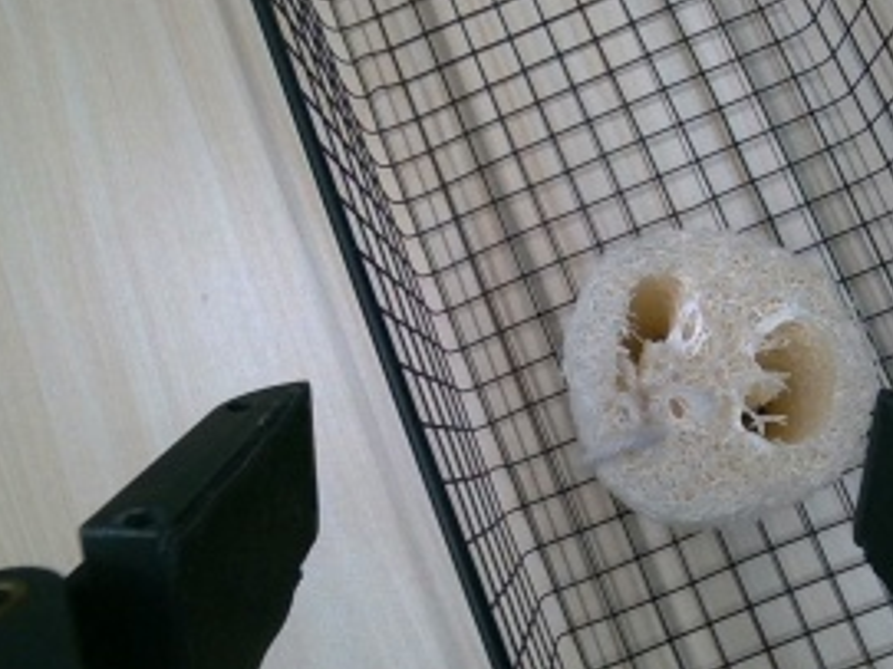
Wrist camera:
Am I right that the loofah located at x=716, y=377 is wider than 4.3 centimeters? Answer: yes
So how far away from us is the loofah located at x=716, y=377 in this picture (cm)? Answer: 13.9
